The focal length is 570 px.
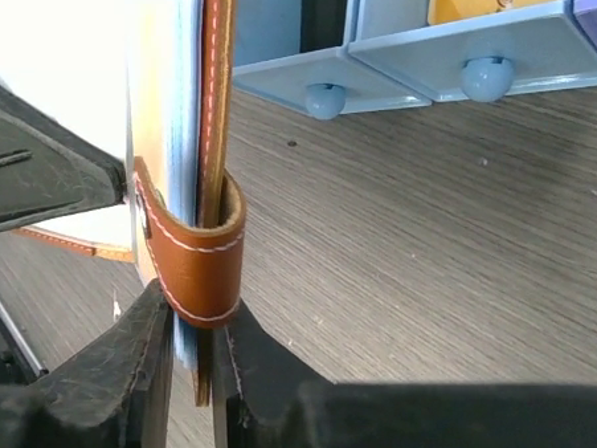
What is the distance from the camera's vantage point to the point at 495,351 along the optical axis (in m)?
0.259

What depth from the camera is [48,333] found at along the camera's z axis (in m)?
0.479

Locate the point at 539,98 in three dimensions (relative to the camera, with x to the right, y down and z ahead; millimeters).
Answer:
(100, -53, 261)

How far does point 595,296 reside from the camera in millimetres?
240

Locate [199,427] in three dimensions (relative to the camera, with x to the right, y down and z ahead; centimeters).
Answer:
(-6.3, 12.9, 35.7)

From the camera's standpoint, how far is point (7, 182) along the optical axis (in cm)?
18.4

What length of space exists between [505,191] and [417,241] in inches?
1.75

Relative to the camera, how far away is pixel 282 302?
1.079ft

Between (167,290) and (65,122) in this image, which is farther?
(65,122)

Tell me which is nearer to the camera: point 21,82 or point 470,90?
point 21,82

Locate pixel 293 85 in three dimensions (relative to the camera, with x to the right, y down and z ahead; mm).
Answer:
(-3, -65, 274)

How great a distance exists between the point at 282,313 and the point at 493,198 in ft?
0.418

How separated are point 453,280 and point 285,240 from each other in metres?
0.099

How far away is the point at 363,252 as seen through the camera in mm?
302

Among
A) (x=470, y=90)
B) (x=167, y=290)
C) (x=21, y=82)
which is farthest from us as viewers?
(x=470, y=90)

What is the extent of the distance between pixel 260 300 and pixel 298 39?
149 millimetres

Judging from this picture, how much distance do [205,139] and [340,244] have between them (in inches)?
8.23

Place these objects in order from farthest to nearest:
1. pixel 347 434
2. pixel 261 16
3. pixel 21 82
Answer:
pixel 261 16 → pixel 21 82 → pixel 347 434

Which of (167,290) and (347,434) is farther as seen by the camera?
(167,290)

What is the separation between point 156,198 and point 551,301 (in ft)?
0.621

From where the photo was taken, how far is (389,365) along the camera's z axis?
28.6 cm

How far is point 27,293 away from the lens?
0.512 m

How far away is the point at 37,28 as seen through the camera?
166 millimetres
